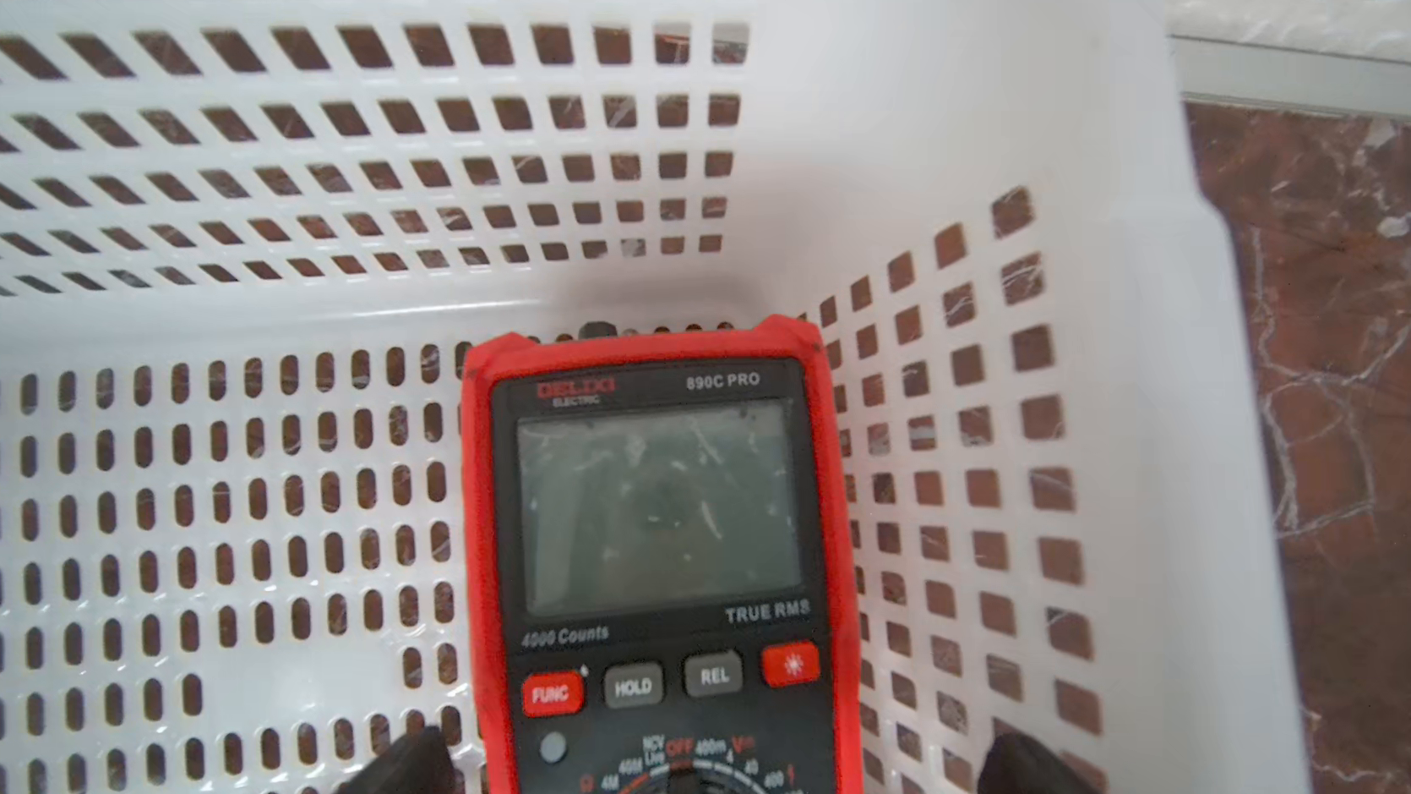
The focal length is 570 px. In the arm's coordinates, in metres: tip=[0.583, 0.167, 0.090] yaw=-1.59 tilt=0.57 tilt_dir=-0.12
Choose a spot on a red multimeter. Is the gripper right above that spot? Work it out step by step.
Red multimeter: at (660, 585)
Spot straight below the gripper: (707, 715)
Error right in the image ≈ -0.009 m
Error up in the image ≈ 0.024 m
Image right, in the arm's axes = (cos(yaw), sin(yaw)) = (cos(-1.59), sin(-1.59)) = (-0.019, -1.000)
Image up, in the arm's axes = (-sin(yaw), cos(yaw)) = (1.000, -0.019)
Move = error right * image right + error up * image up = -0.009 * (-0.019, -1.000) + 0.024 * (1.000, -0.019) = (0.024, 0.009) m
Target = tip + move = (0.583, 0.167) + (0.024, 0.009) = (0.607, 0.176) m
Distance to move = sqrt(0.024^2 + 0.009^2) = 0.026 m
Lined up (within 0.02 m)? 0.026 >= 0.02, so no
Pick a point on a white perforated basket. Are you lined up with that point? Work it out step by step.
White perforated basket: at (288, 159)
Spot straight below the gripper: (707, 715)
Error right in the image ≈ -0.090 m
Error up in the image ≈ 0.106 m
Image right, in the arm's axes = (cos(yaw), sin(yaw)) = (cos(-1.59), sin(-1.59)) = (-0.019, -1.000)
Image up, in the arm's axes = (-sin(yaw), cos(yaw)) = (1.000, -0.019)
Move = error right * image right + error up * image up = -0.090 * (-0.019, -1.000) + 0.106 * (1.000, -0.019) = (0.108, 0.088) m
Target = tip + move = (0.583, 0.167) + (0.108, 0.088) = (0.691, 0.255) m
Distance to move = sqrt(0.108^2 + 0.088^2) = 0.139 m
Lined up (within 0.02 m)? 0.139 >= 0.02, so no
